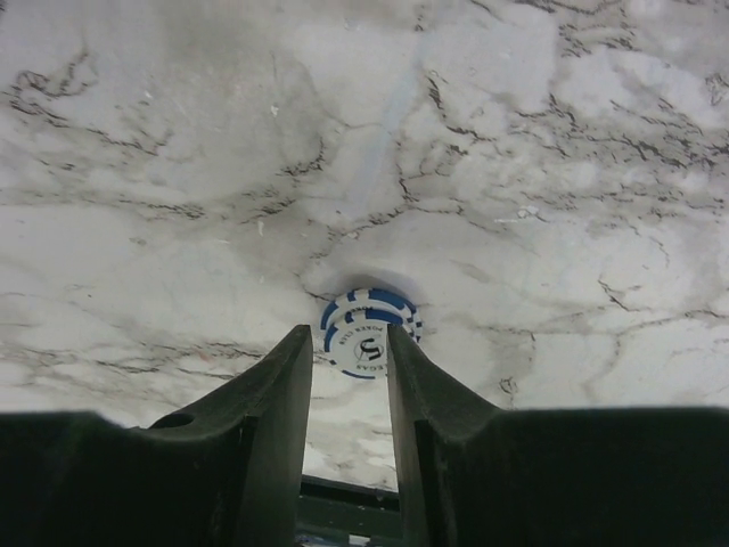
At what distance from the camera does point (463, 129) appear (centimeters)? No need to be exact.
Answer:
The depth is 15 centimeters.
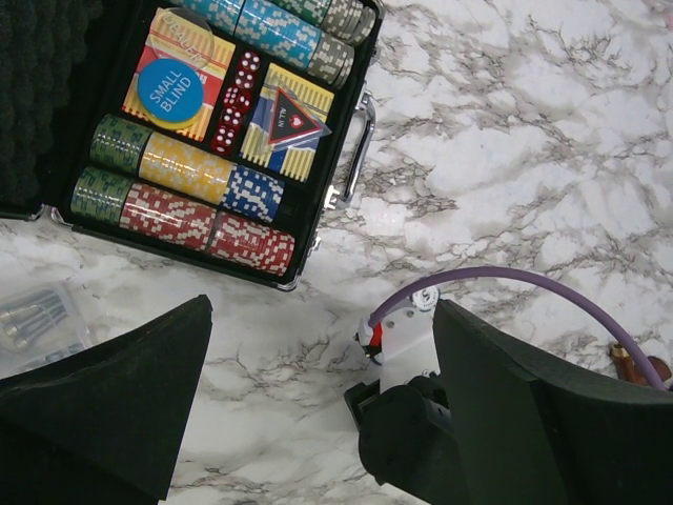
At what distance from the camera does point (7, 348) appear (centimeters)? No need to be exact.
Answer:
The depth is 33 centimeters.
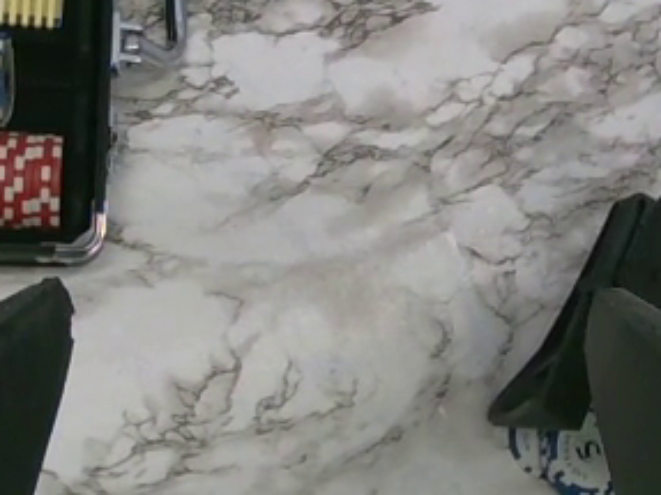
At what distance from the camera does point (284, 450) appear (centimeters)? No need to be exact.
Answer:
The depth is 41 centimeters.
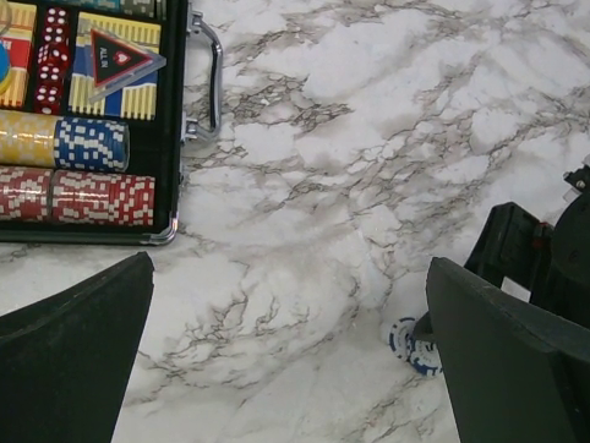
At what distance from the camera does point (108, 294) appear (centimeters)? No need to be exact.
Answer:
The depth is 12 centimeters.
